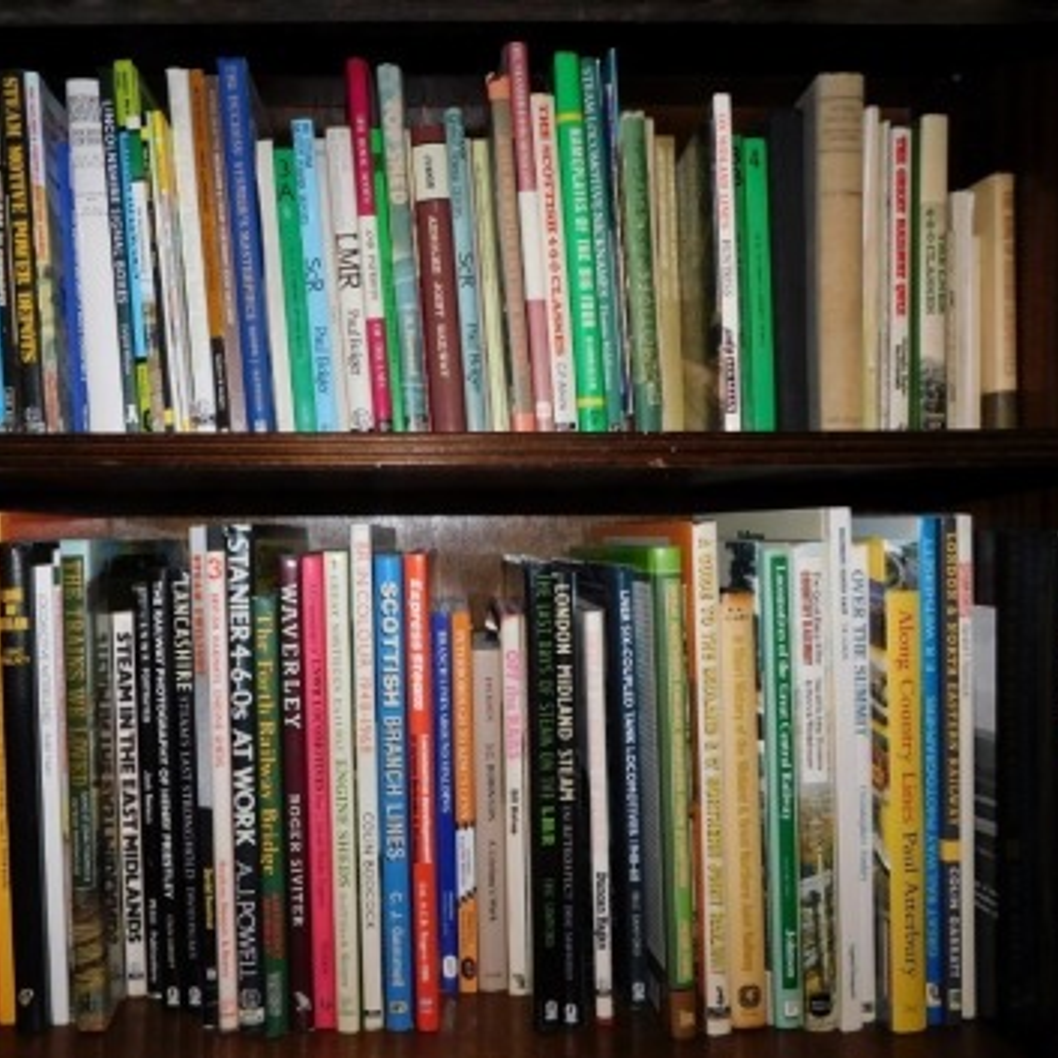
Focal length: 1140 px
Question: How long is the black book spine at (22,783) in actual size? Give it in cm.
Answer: 26.4 cm

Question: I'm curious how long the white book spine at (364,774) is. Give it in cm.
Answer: 28.0 cm

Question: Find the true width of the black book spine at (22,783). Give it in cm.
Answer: 1.6 cm

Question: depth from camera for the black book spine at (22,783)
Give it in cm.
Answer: 62.0 cm

